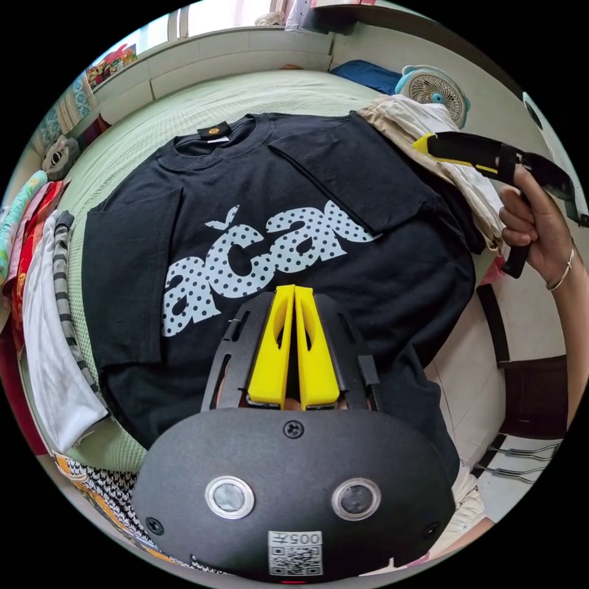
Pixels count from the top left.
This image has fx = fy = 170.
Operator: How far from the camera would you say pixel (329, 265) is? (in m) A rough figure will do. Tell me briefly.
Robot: The depth of pixel (329, 265) is 0.17 meters.
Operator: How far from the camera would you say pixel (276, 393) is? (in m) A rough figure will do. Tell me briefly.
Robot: The depth of pixel (276, 393) is 0.06 meters.
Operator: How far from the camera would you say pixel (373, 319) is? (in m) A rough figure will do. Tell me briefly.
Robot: The depth of pixel (373, 319) is 0.16 meters.
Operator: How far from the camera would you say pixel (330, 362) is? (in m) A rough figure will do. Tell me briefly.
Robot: The depth of pixel (330, 362) is 0.08 meters.
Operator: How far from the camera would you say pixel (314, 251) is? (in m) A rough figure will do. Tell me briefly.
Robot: The depth of pixel (314, 251) is 0.17 meters.
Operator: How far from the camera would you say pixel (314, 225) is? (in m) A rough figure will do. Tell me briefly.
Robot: The depth of pixel (314, 225) is 0.18 meters.
